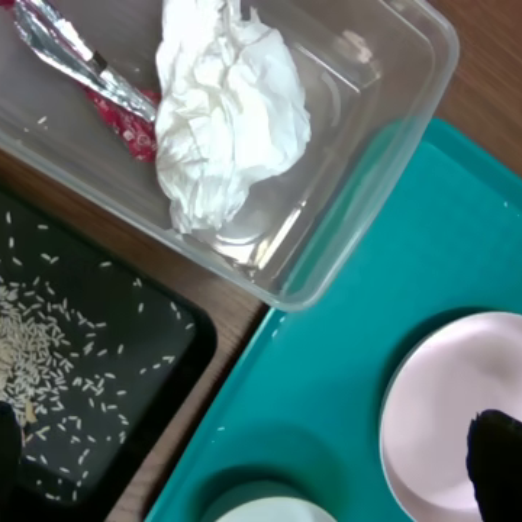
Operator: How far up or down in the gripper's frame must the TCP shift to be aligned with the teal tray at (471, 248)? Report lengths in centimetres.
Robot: 8.7 down
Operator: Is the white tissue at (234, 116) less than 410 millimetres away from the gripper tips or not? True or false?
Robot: True.
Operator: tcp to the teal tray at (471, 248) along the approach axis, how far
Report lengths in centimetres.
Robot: 28.1
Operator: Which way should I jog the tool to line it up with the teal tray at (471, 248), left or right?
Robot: right
